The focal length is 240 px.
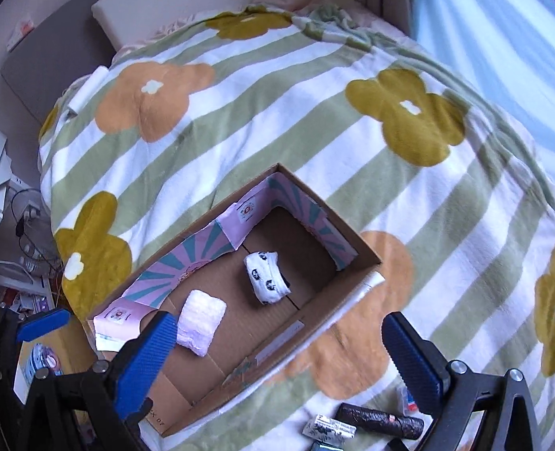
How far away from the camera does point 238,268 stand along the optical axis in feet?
1.11

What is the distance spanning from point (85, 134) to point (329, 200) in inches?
20.34

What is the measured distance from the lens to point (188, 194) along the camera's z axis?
1.247 ft

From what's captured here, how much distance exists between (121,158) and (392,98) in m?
0.56

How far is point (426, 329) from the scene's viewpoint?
29.4 centimetres

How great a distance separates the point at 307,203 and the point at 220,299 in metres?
0.18

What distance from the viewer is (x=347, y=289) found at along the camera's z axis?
23.9cm

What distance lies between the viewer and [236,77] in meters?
0.45

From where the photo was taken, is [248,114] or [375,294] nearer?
[375,294]

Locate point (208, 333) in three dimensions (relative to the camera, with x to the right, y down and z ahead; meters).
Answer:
(-0.086, 0.134, 0.273)

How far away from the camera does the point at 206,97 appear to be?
1.409ft

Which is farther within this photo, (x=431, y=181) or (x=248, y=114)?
(x=248, y=114)

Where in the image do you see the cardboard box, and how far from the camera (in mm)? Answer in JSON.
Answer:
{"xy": [319, 316], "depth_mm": 232}

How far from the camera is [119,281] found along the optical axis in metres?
0.33

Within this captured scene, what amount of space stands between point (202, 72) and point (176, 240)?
0.43m

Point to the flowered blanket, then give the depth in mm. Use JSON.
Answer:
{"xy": [277, 125], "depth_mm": 409}

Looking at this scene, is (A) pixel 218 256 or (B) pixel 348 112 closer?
(A) pixel 218 256

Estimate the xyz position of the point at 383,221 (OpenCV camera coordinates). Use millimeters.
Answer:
(163, -9, 349)

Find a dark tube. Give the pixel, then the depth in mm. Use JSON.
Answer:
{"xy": [381, 421], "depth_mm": 233}

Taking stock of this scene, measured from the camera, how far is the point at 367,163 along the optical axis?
369mm
